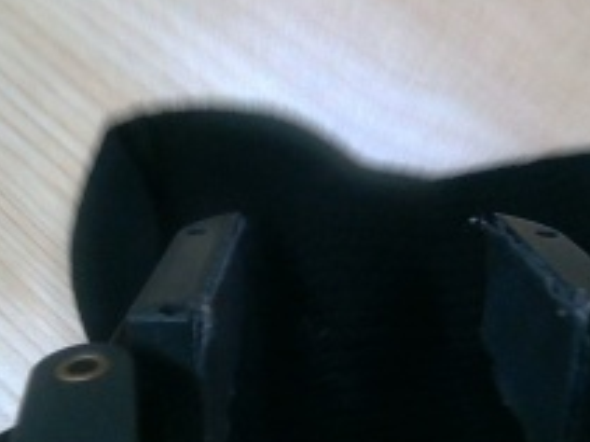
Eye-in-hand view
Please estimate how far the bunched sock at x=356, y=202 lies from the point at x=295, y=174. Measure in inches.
Approximately 0.6 in.

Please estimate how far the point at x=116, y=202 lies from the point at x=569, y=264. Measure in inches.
Approximately 3.8 in.

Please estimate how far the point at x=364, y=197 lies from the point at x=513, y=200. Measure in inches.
Approximately 1.2 in.

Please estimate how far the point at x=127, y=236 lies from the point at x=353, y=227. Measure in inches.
Approximately 1.9 in.

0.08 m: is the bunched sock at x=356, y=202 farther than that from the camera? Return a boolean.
true

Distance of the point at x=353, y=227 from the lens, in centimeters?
12.2 cm from the camera.

